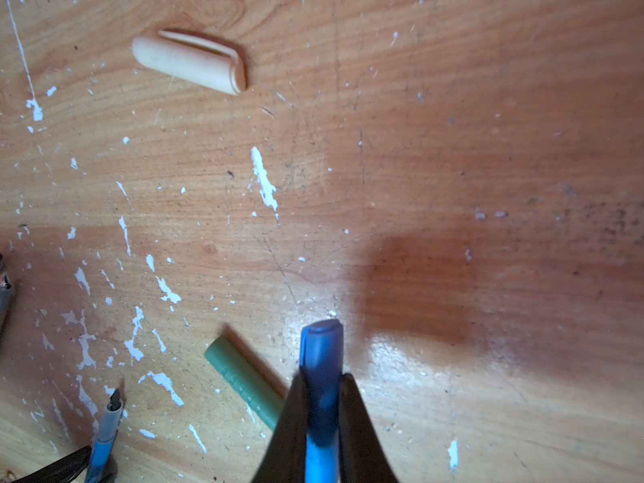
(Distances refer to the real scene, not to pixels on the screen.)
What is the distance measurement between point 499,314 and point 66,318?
0.277 metres

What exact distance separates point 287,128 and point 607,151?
0.366 feet

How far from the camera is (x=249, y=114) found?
12.3 cm

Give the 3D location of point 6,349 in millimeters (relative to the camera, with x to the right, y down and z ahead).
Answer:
(-281, 89, 245)

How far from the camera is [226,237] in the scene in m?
0.139

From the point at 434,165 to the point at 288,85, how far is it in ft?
0.224

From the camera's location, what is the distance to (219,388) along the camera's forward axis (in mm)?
159

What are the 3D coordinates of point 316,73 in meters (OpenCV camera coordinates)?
(-0.002, -0.065, 0.109)

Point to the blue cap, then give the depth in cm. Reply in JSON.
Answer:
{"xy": [321, 347], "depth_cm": 8.7}

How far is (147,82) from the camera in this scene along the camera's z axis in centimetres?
14.0

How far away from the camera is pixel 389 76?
10.0 cm

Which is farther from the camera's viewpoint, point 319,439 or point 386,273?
point 386,273

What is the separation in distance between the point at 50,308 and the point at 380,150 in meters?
0.263

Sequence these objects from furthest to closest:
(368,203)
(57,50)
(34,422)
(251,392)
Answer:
(34,422)
(57,50)
(251,392)
(368,203)

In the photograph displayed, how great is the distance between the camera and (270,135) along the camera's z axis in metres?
0.121

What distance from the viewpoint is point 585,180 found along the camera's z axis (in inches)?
3.38

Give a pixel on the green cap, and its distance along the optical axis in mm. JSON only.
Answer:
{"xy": [242, 384], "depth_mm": 137}

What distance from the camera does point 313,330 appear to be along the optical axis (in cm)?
8.9

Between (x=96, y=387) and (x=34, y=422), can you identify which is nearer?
(x=96, y=387)
